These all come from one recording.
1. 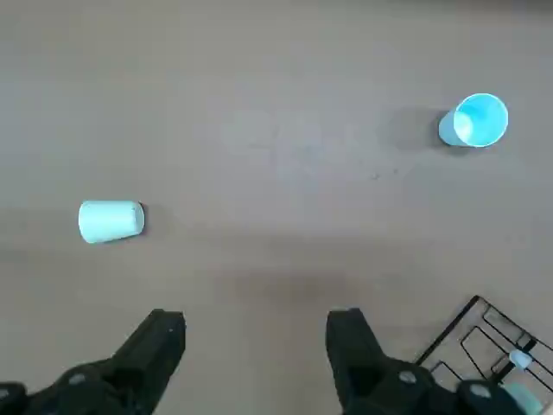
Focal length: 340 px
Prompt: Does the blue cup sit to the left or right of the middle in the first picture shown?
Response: left

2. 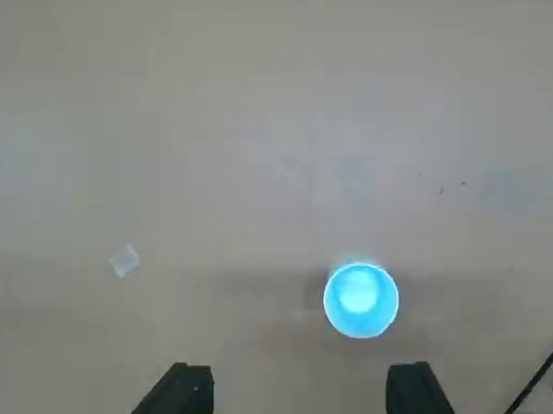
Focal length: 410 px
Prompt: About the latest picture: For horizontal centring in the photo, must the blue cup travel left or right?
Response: left

